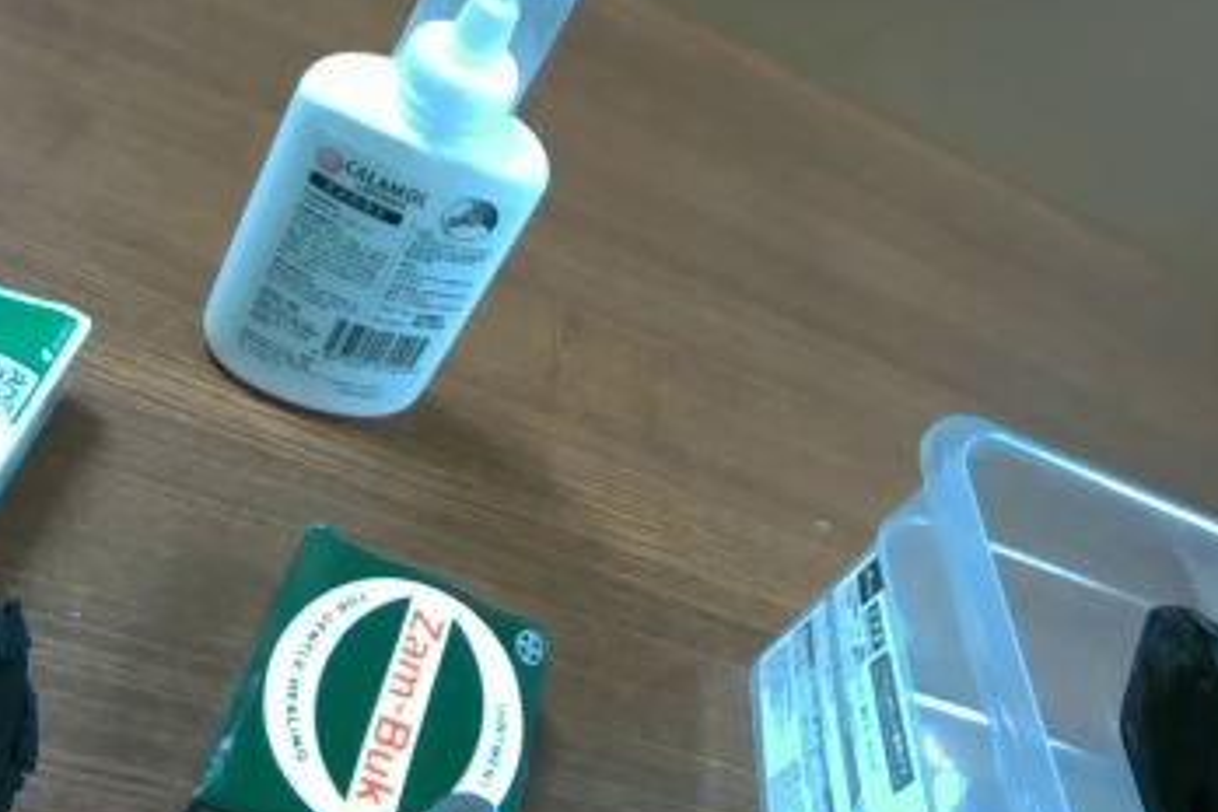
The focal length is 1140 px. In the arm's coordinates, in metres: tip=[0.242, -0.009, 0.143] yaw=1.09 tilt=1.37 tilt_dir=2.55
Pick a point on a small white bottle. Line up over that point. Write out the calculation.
Small white bottle: pixel (400, 183)
Going straight down, the gripper lands: below the picture
Offset right in the picture ≈ -0.009 m
Offset up in the picture ≈ 0.159 m
Picture right, in the arm's axes = (cos(yaw), sin(yaw)) = (cos(1.09), sin(1.09)) = (0.462, 0.887)
Picture up, in the arm's axes = (-sin(yaw), cos(yaw)) = (-0.887, 0.462)
Move = offset right × picture right + offset up × picture up = -0.009 × (0.462, 0.887) + 0.159 × (-0.887, 0.462) = (-0.145, 0.065) m
New position = tip + move = (0.242, -0.009) + (-0.145, 0.065) = (0.097, 0.056) m
Length of the move = √((-0.145)² + 0.065²) = 0.159 m
Lined up before the move (within 0.02 m)? 0.159 ≥ 0.02, so no
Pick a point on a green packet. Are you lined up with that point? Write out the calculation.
Green packet: pixel (369, 754)
Going straight down, the gripper lands: below the picture
Offset right in the picture ≈ 0.022 m
Offset up in the picture ≈ 0.059 m
Picture right, in the arm's axes = (cos(yaw), sin(yaw)) = (cos(1.09), sin(1.09)) = (0.462, 0.887)
Picture up, in the arm's axes = (-sin(yaw), cos(yaw)) = (-0.887, 0.462)
Move = offset right × picture right + offset up × picture up = 0.022 × (0.462, 0.887) + 0.059 × (-0.887, 0.462) = (-0.042, 0.047) m
New position = tip + move = (0.242, -0.009) + (-0.042, 0.047) = (0.200, 0.038) m
Length of the move = √((-0.042)² + 0.047²) = 0.063 m
Lined up (within 0.02 m)? 0.063 ≥ 0.02, so no
